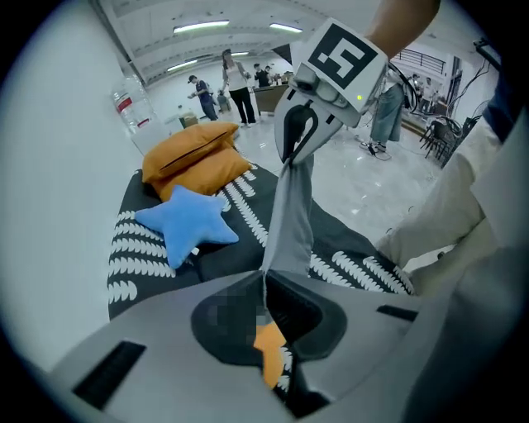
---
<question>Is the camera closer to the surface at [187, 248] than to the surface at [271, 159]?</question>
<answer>yes</answer>
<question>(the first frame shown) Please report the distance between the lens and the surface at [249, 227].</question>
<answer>52.6cm</answer>
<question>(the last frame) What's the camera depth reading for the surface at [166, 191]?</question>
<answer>55.8cm</answer>
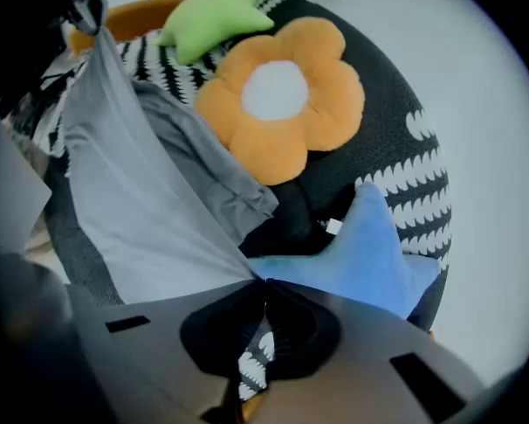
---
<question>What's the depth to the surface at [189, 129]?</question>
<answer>17.6cm</answer>
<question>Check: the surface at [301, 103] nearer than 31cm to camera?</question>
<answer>yes</answer>
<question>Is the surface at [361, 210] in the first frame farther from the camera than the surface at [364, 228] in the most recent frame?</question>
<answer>yes</answer>
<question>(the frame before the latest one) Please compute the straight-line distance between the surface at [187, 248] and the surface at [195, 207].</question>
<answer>16.2cm</answer>
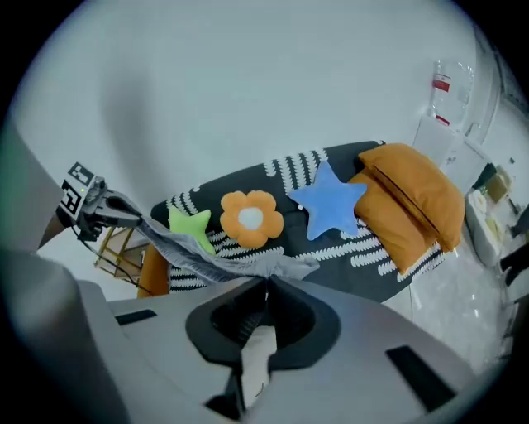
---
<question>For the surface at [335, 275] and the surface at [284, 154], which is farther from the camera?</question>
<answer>the surface at [284, 154]</answer>
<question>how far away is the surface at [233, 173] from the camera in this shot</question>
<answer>62.5cm</answer>
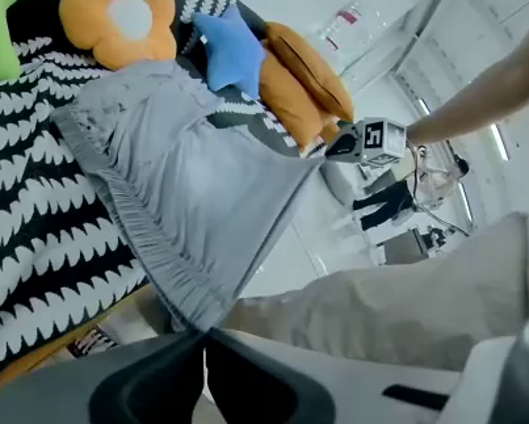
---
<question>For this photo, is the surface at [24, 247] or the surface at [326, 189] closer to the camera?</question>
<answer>the surface at [24, 247]</answer>
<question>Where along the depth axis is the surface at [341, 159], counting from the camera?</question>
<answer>50.1cm</answer>
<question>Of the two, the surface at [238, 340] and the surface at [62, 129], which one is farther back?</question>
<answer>the surface at [62, 129]</answer>
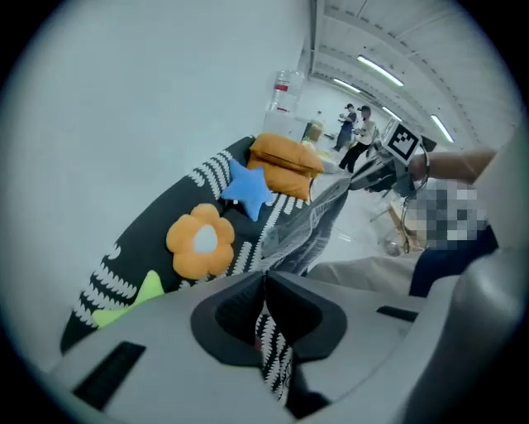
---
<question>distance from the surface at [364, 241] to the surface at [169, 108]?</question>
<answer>210.6cm</answer>
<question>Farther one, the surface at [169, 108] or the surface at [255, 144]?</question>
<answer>the surface at [255, 144]</answer>
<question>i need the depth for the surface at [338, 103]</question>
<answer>310.5cm</answer>
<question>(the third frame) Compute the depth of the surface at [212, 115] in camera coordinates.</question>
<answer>41.5cm</answer>
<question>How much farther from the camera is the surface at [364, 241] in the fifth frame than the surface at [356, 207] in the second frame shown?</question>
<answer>121.3cm</answer>
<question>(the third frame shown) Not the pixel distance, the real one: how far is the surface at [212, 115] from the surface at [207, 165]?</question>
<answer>24.5cm</answer>
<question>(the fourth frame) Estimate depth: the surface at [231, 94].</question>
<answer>63.4cm</answer>
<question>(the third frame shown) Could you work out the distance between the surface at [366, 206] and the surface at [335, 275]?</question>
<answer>35.0cm</answer>
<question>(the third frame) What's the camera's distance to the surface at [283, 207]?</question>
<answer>71.1cm</answer>
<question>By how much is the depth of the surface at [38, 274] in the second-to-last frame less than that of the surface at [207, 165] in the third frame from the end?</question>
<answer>47.7cm</answer>
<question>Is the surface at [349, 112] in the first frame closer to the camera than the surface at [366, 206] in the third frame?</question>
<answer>yes</answer>
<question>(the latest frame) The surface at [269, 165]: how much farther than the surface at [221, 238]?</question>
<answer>30.4cm</answer>
